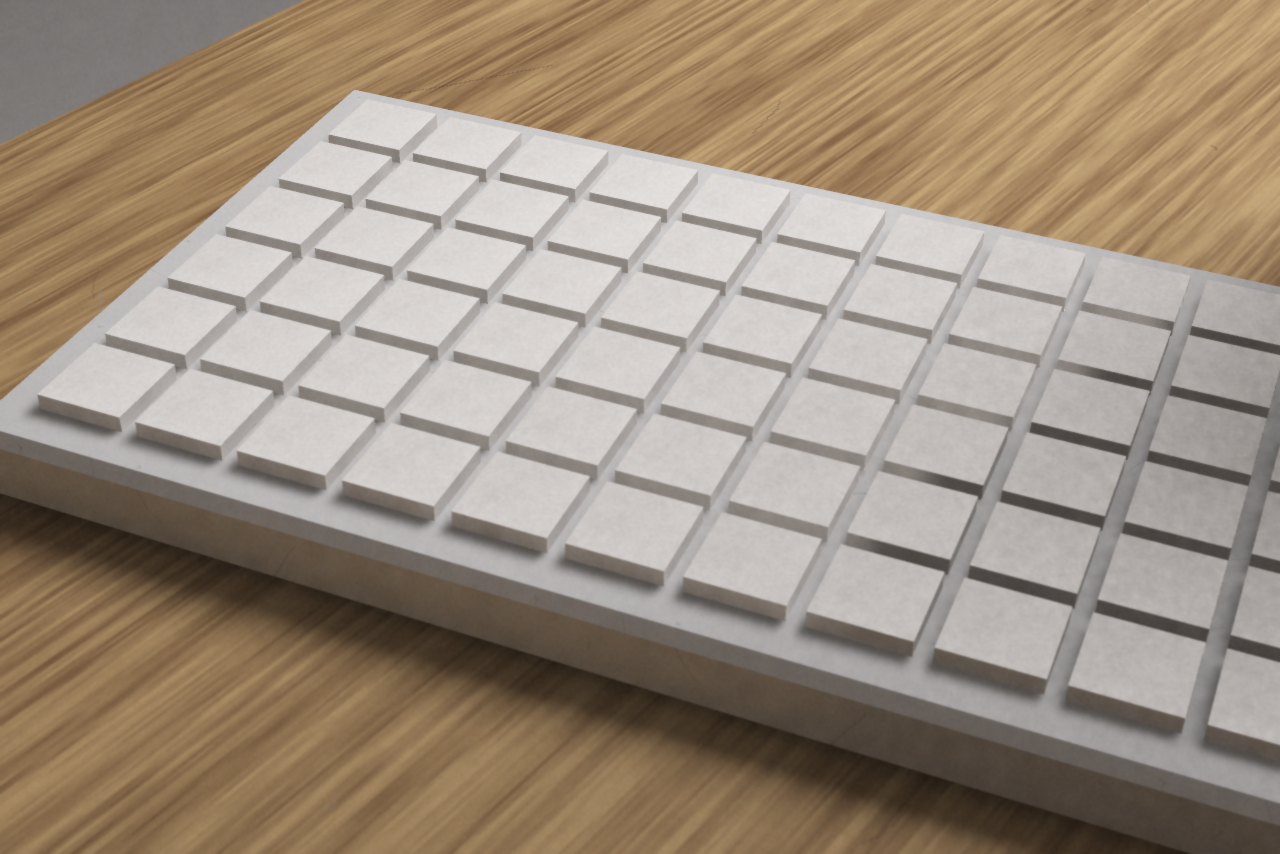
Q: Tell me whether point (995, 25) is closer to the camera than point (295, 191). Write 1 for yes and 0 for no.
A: 0
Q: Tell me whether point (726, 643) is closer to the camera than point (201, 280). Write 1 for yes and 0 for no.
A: 1
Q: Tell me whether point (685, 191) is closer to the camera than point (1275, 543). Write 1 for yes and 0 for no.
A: 0
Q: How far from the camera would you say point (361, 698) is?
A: approx. 11.4 in
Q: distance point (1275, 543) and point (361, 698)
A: approx. 5.4 in
